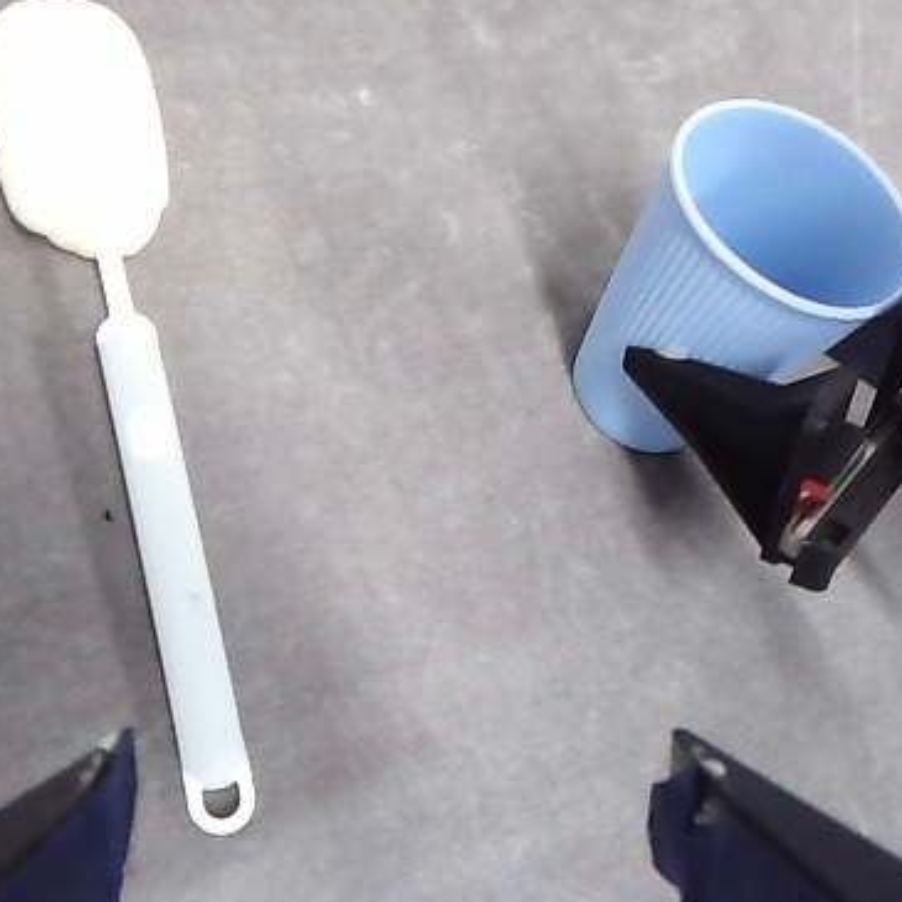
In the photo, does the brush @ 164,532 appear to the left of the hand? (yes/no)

Yes

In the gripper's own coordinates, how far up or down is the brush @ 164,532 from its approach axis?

1.8 inches down

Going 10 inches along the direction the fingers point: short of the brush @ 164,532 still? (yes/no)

No

